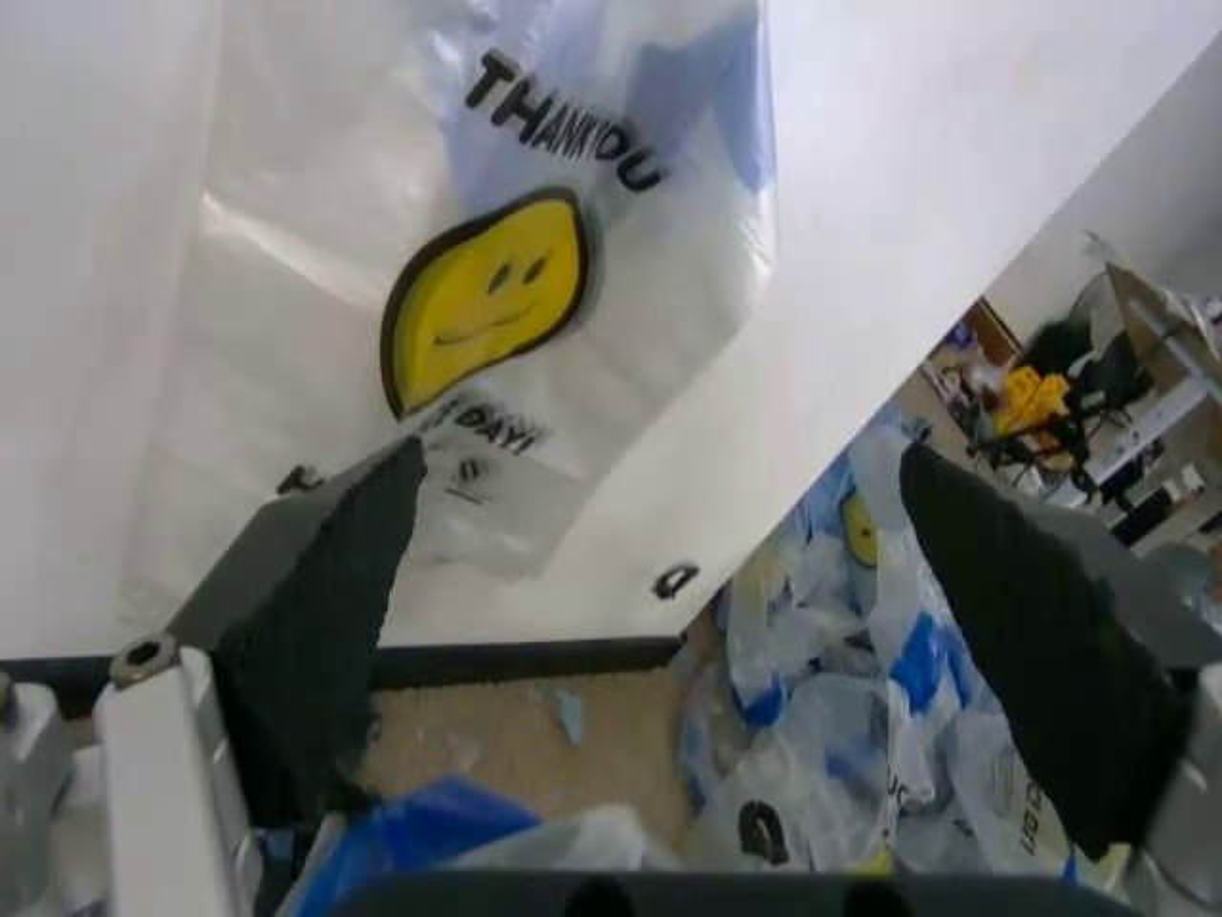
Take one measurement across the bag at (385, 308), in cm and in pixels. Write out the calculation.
Real size ~ 29.0 cm
Edge pixels: (180, 308), (751, 308)
Apparent size = 751 - 180 = 571 px
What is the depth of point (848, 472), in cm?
82.6
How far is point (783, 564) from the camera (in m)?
0.848
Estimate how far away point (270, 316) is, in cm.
26.5
